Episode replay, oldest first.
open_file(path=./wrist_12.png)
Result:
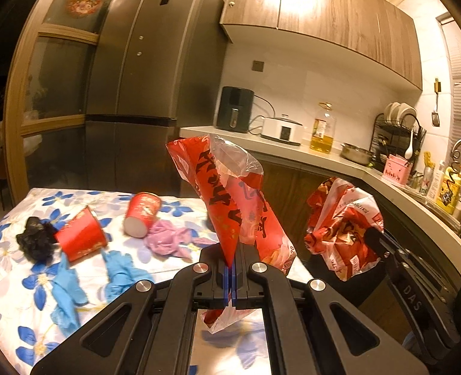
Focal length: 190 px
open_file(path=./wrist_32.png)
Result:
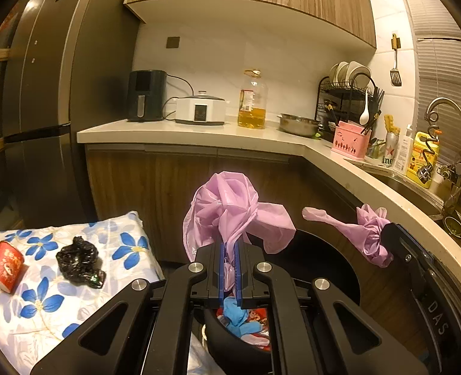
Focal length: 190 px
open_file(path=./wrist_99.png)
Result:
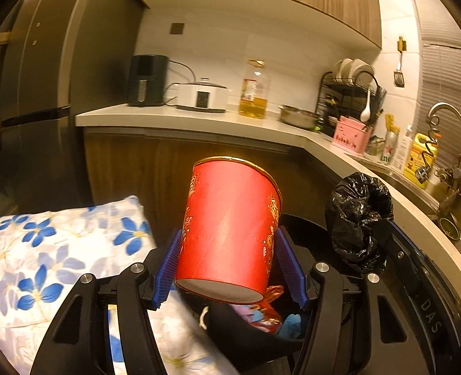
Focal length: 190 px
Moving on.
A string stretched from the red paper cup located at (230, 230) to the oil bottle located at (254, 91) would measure 981 millimetres.
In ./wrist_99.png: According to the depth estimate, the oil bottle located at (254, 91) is 906 millimetres from the camera.
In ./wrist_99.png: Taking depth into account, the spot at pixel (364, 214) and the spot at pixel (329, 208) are 33 millimetres apart.
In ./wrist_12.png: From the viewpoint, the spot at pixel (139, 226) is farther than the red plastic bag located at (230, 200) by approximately 215 millimetres.
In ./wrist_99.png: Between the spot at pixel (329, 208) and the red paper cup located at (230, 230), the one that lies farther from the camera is the spot at pixel (329, 208).
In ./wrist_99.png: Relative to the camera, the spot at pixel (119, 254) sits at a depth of 268 millimetres.
